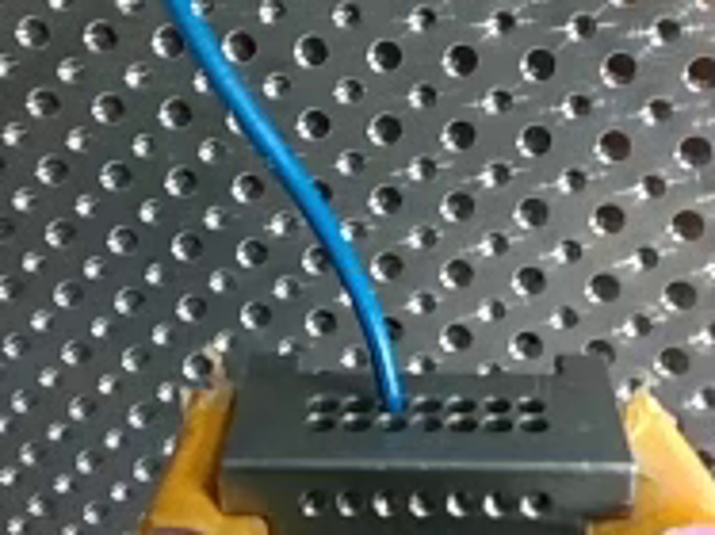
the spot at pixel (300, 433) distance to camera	11.9 centimetres
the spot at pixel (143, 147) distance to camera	33.1 centimetres
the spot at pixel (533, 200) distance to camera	30.7 centimetres
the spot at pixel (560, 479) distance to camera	11.2 centimetres
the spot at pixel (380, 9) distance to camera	29.4 centimetres
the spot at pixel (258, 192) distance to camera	32.8 centimetres
